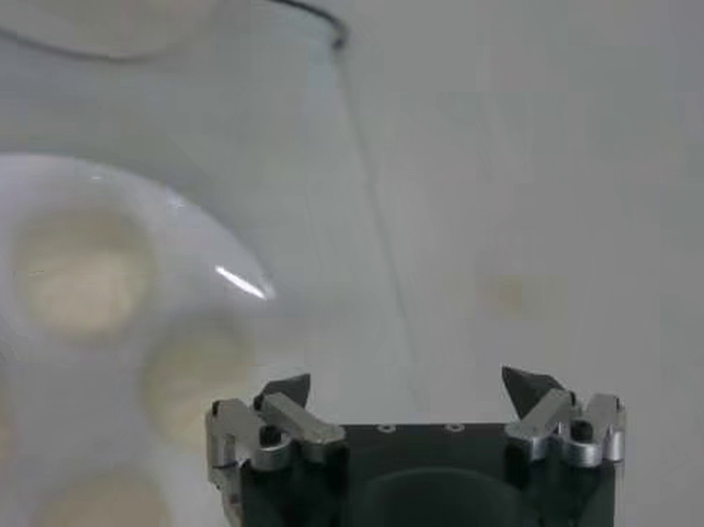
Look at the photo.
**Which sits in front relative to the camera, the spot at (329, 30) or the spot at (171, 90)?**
Looking at the spot at (329, 30) and the spot at (171, 90), what sits nearer the lens is the spot at (171, 90).

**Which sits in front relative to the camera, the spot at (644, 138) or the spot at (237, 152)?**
Looking at the spot at (644, 138) and the spot at (237, 152), what sits nearer the lens is the spot at (644, 138).

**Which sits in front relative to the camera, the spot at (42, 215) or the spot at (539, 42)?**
Looking at the spot at (42, 215) and the spot at (539, 42), what sits nearer the lens is the spot at (42, 215).

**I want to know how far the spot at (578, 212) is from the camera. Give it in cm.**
The spot at (578, 212) is at a depth of 41.1 cm.

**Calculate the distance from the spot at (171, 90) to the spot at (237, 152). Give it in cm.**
The distance from the spot at (171, 90) to the spot at (237, 152) is 7.4 cm.

